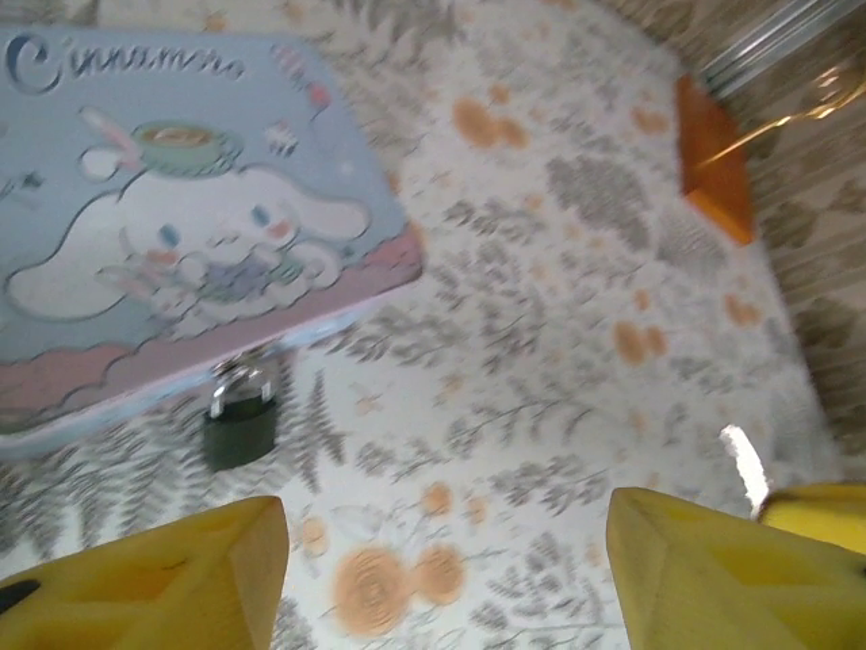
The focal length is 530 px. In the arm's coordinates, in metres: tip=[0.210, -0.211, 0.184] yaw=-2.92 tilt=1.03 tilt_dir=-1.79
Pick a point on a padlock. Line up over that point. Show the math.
Padlock: pixel (238, 432)
Going straight down, the gripper lands at: (210, 550)
Error right in the picture ≈ -0.002 m
Error up in the picture ≈ 0.044 m
Picture right, in the arm's axes = (cos(yaw), sin(yaw)) = (cos(-2.92), sin(-2.92)) = (-0.976, -0.220)
Picture up, in the arm's axes = (-sin(yaw), cos(yaw)) = (0.220, -0.976)
Move = error right · picture right + error up · picture up = -0.002 · (-0.976, -0.220) + 0.044 · (0.220, -0.976) = (0.012, -0.043) m
Goal = tip + move = (0.210, -0.211) + (0.012, -0.043) = (0.222, -0.254) m
Length of the move = √(0.012² + (-0.043)²) = 0.045 m
Lined up before the move (within 0.02 m)? 0.045 ≥ 0.02, so no
